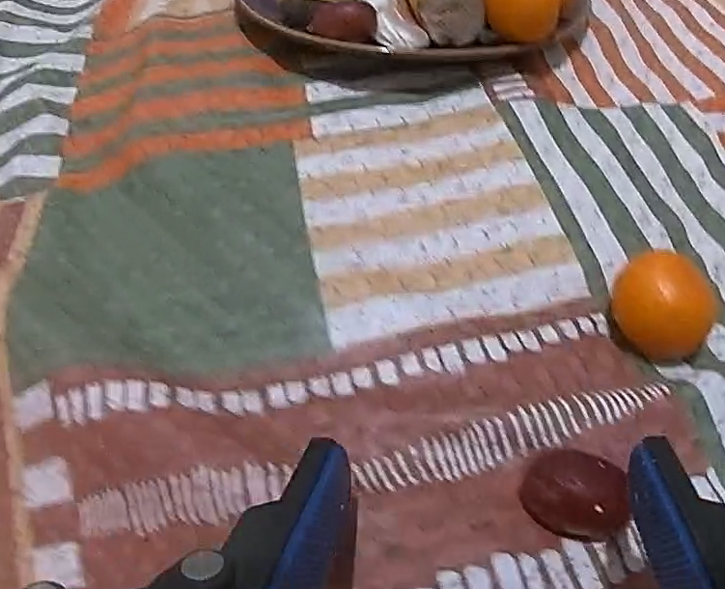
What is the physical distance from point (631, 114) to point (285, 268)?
0.575 ft

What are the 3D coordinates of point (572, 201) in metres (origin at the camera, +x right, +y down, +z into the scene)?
(0.076, -0.035, 0.205)

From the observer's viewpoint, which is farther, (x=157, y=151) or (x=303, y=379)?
(x=157, y=151)

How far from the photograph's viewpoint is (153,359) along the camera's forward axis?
0.171 metres

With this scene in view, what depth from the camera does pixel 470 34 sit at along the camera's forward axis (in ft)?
0.830

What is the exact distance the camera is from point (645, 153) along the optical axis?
0.231 meters

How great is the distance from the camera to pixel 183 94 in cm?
24.9

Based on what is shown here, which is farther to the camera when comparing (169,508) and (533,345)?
(533,345)

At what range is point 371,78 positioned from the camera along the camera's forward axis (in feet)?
0.844

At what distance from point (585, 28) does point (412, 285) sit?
7.73 inches

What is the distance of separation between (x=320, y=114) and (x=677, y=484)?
0.201 m

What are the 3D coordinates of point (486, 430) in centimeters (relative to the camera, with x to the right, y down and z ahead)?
(3.1, 3.5, 14.9)

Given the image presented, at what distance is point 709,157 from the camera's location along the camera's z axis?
230mm

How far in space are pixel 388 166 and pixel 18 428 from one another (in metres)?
0.161

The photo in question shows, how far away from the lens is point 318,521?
9.7cm

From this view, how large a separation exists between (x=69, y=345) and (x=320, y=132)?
0.415ft

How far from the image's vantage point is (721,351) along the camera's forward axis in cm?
16.6

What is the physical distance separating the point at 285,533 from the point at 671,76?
0.290 m

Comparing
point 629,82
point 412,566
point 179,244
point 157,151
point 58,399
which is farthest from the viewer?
point 629,82

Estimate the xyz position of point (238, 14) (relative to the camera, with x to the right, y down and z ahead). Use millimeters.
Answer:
(-71, -146, 286)

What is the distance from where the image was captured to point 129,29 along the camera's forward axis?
0.932 ft

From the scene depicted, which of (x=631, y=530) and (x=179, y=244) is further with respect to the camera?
(x=179, y=244)

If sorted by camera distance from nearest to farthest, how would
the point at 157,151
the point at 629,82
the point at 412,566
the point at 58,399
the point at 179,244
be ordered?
the point at 412,566 → the point at 58,399 → the point at 179,244 → the point at 157,151 → the point at 629,82
